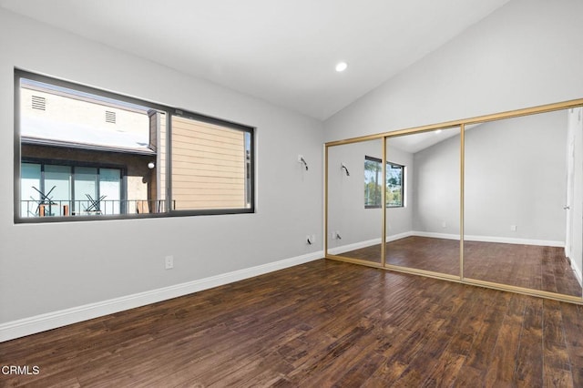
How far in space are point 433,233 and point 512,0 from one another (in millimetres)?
2842

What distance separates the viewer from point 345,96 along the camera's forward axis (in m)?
4.44

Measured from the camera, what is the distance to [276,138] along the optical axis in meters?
4.22

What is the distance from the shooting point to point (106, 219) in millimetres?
2664

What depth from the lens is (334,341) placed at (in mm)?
2125

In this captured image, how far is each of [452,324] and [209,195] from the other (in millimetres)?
2838

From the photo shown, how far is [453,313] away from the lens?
8.59 feet

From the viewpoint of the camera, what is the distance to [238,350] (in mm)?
2016

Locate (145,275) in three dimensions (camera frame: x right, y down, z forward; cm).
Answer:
(-145, 81, 285)

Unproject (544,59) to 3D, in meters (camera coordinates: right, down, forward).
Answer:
(2.66, -1.41, 3.03)

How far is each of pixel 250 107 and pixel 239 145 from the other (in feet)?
1.75

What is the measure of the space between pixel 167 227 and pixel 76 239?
78 centimetres

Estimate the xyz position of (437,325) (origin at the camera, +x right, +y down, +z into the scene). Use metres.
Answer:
(1.21, 1.08, 2.37)

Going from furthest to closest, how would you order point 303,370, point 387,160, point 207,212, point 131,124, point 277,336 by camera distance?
point 387,160
point 207,212
point 131,124
point 277,336
point 303,370

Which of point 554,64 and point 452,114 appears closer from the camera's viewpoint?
point 554,64

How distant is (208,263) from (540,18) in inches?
178

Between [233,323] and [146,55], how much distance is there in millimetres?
2668

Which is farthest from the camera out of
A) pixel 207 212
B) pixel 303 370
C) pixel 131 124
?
pixel 207 212

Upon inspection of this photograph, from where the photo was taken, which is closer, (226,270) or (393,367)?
(393,367)

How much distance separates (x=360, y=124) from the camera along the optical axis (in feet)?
14.9

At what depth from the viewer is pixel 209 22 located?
2629 millimetres

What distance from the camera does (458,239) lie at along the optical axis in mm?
3660
